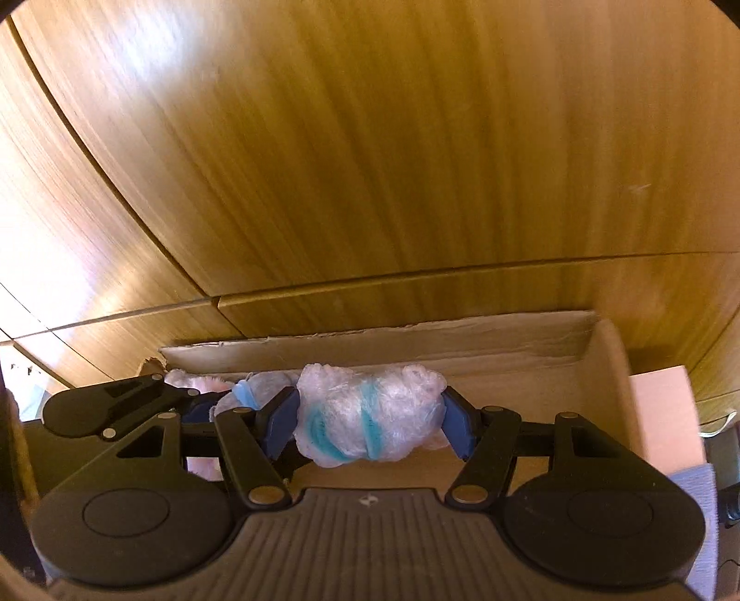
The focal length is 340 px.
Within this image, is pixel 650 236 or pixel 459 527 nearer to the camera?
pixel 459 527

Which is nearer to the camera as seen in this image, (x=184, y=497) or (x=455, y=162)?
(x=184, y=497)

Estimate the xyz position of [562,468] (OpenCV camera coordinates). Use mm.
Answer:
(41, 32, 61)

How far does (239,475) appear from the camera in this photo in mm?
61

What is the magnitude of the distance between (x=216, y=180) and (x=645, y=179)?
141 mm

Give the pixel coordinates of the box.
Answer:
[509, 342]

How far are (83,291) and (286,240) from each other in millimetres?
174

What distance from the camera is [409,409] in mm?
112

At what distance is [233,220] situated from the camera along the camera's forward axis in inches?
4.60

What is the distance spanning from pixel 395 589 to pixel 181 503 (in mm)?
40

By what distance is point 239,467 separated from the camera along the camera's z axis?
0.064 meters

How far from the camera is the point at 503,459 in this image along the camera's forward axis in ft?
0.223

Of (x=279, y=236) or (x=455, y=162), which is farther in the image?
(x=279, y=236)

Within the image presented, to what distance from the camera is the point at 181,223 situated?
11.9 centimetres

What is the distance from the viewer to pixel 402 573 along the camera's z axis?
0.130ft

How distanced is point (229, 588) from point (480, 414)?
82 millimetres

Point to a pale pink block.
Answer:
[666, 416]

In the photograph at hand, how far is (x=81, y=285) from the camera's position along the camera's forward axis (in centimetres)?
16.7

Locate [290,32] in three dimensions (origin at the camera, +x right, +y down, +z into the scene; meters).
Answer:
(-0.020, -0.069, 0.060)
